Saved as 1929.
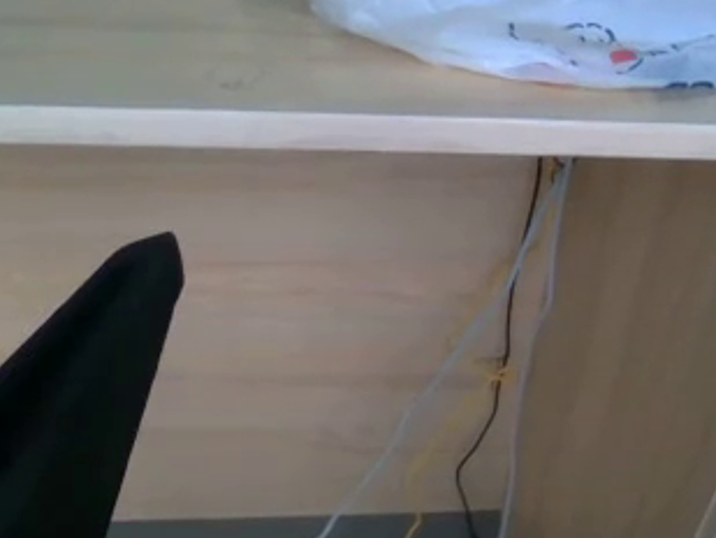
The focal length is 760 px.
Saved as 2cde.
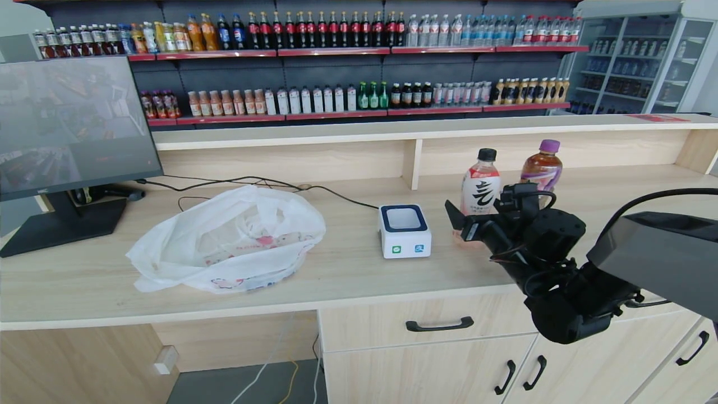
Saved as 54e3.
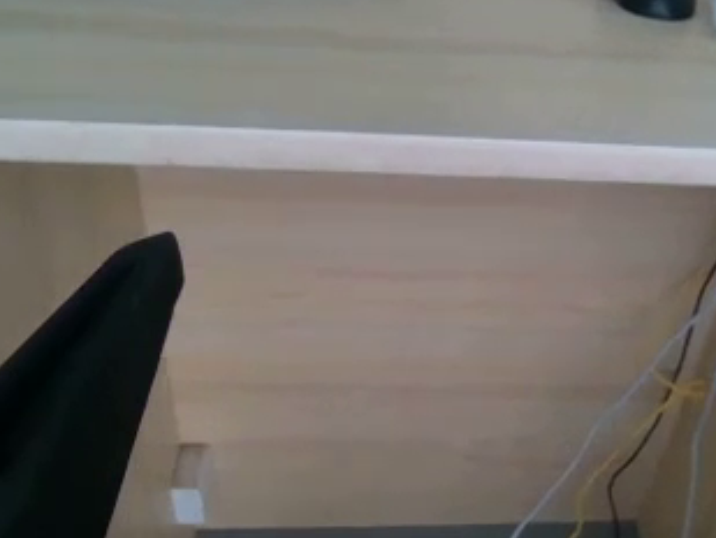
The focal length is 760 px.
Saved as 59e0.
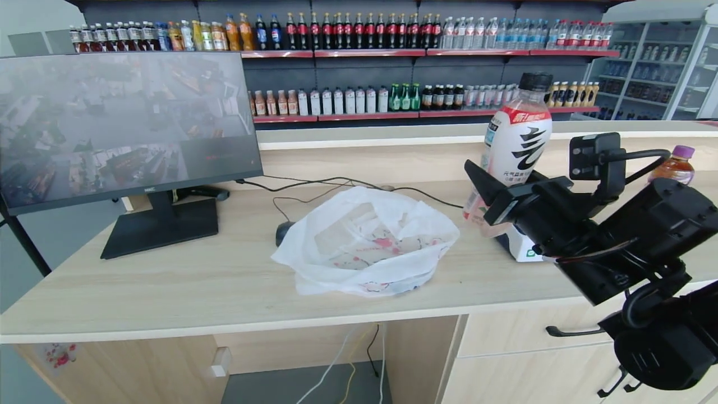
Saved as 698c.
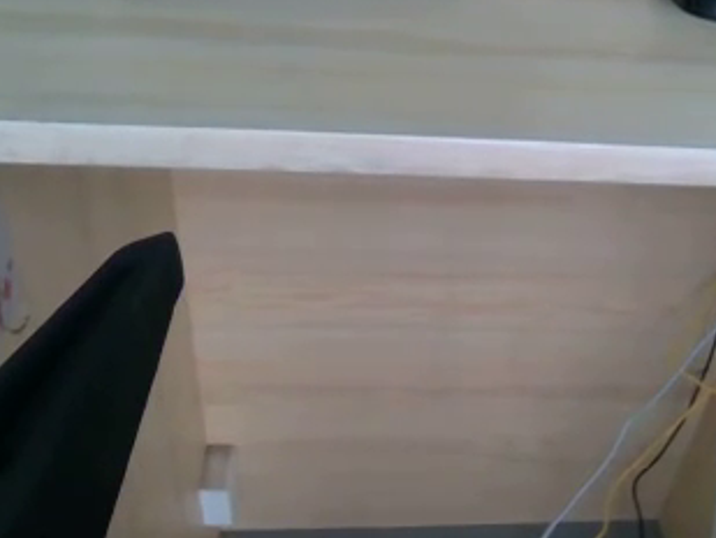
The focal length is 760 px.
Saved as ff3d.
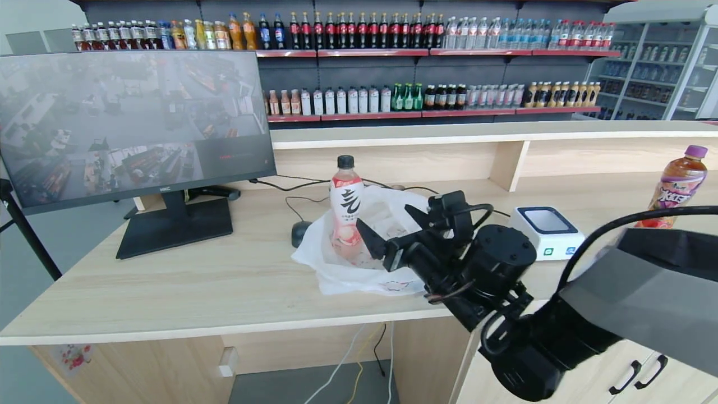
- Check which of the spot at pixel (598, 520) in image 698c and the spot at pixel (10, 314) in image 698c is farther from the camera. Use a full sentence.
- In terms of distance to the camera, between the spot at pixel (598, 520) in image 698c and the spot at pixel (10, 314) in image 698c the larger belongs to the spot at pixel (598, 520) in image 698c.
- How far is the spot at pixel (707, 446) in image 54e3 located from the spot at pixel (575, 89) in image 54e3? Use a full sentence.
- From the spot at pixel (707, 446) in image 54e3 to the spot at pixel (575, 89) in image 54e3 it is 78.9 cm.
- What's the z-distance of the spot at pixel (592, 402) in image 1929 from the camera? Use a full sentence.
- The distance from the camera to the spot at pixel (592, 402) in image 1929 comes out to 80.0 cm.
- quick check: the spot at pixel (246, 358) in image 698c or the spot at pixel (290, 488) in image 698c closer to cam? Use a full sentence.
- Of the spot at pixel (246, 358) in image 698c and the spot at pixel (290, 488) in image 698c, the camera is closer to the spot at pixel (246, 358) in image 698c.
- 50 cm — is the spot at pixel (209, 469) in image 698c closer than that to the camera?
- no
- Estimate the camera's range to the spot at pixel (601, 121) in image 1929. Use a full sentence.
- The z-distance from the camera to the spot at pixel (601, 121) in image 1929 is 37.2 cm.
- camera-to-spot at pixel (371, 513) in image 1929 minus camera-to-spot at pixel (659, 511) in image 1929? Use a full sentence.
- The camera's distance to the spot at pixel (371, 513) in image 1929 is greater than its distance to the spot at pixel (659, 511) in image 1929 by 60.4 cm.
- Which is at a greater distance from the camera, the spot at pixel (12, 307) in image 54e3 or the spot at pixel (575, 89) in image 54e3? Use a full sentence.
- Between the spot at pixel (12, 307) in image 54e3 and the spot at pixel (575, 89) in image 54e3, the more distant from the lens is the spot at pixel (12, 307) in image 54e3.
